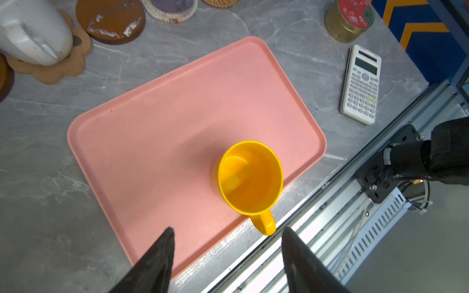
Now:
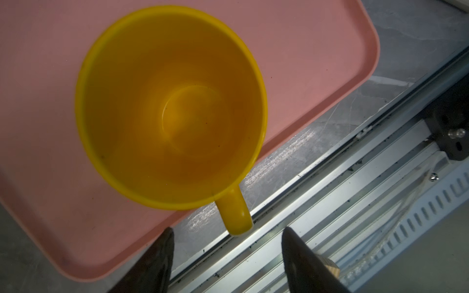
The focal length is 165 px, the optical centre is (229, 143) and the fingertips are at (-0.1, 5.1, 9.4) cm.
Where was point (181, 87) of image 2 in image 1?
[228, 156]
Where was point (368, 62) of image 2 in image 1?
[322, 147]
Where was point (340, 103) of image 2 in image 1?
[310, 168]
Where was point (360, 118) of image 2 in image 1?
[322, 177]
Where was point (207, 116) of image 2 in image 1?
[240, 173]
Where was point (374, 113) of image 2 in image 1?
[329, 174]
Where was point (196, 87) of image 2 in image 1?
[236, 157]
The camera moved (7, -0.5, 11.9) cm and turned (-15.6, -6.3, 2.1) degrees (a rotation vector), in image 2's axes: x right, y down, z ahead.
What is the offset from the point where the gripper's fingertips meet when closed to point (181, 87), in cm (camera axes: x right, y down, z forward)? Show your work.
In image 1: (228, 156)
Lens distortion: small
With the camera's turn undone = (228, 156) rotated by (15.6, 6.3, -2.1) degrees = (246, 110)
Disparity in x = 246 − 181 = 65 px
Pixels from centre = 246 − 229 = 17 px
Depth = (focal length × move right − pixels from centre × move ahead) ÷ disparity = (165 × 7 − 17 × 11.9) ÷ 65 = (1155 − 202.3) ÷ 65 = 952.7 ÷ 65 = 14.7 cm
Right of the camera ≈ -4.2 cm
Down from the camera ≈ -4.7 cm
From the fingertips = (right, down, depth) − fingertips = (-4.2, -4.7, 14.7) − (-0.1, 5.1, 9.4) = (-4.1, -9.8, 5.3) cm
Between the fingers? no
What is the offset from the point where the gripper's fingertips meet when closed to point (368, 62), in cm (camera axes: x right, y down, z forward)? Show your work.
In image 1: (322, 147)
Lens distortion: small, but non-square pixels can throw off triangulation
Depth by eye ≈ 17.2 cm
Right of the camera ≈ 14.6 cm
Down from the camera ≈ -7.9 cm
From the fingertips = (right, down, depth) − fingertips = (14.6, -7.9, 17.2) − (-0.1, 5.1, 9.4) = (14.7, -13.0, 7.8) cm
Between the fingers? no
